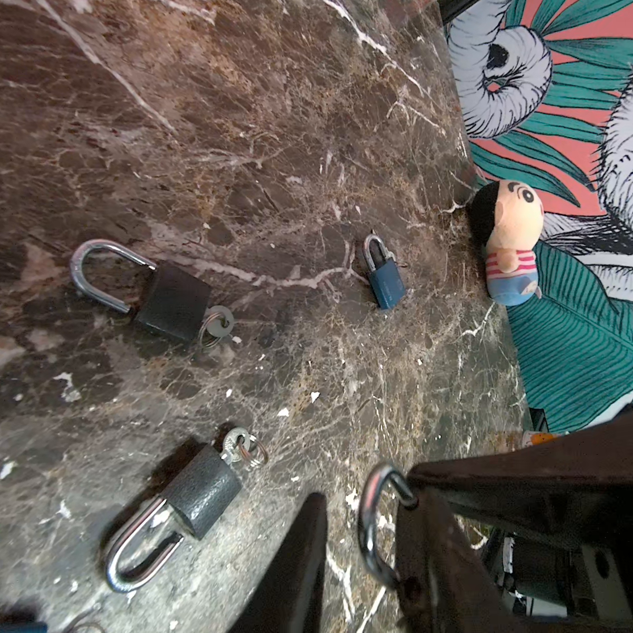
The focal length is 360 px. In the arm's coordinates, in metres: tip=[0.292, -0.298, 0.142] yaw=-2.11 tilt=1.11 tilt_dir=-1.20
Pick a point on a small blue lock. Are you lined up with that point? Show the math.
Small blue lock: at (385, 278)
Going straight down, the gripper lands at: (157, 477)
Gap right in the image ≈ 0.160 m
Gap up in the image ≈ 0.141 m
Image right, in the arm's axes = (cos(yaw), sin(yaw)) = (cos(-2.11), sin(-2.11)) = (-0.513, -0.858)
Image up, in the arm's axes = (-sin(yaw), cos(yaw)) = (0.858, -0.513)
Move = gap right × image right + gap up × image up = 0.160 × (-0.513, -0.858) + 0.141 × (0.858, -0.513) = (0.039, -0.210) m
New position = tip + move = (0.292, -0.298) + (0.039, -0.210) = (0.331, -0.508) m
Distance to move = √(0.039² + (-0.210)²) = 0.214 m
Lined up (within 0.02 m)? 0.214 ≥ 0.02, so no
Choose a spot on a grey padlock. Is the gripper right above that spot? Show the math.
Grey padlock: at (202, 491)
Going straight down, the gripper lands at: (157, 477)
Gap right in the image ≈ 0.015 m
Gap up in the image ≈ -0.006 m
Image right, in the arm's axes = (cos(yaw), sin(yaw)) = (cos(-2.11), sin(-2.11)) = (-0.513, -0.858)
Image up, in the arm's axes = (-sin(yaw), cos(yaw)) = (0.858, -0.513)
Move = gap right × image right + gap up × image up = 0.015 × (-0.513, -0.858) + (-0.006) × (0.858, -0.513) = (-0.013, -0.010) m
New position = tip + move = (0.292, -0.298) + (-0.013, -0.010) = (0.279, -0.308) m
Distance to move = √((-0.013)² + (-0.010)²) = 0.016 m
Lined up (within 0.02 m)? 0.016 < 0.02, so yes
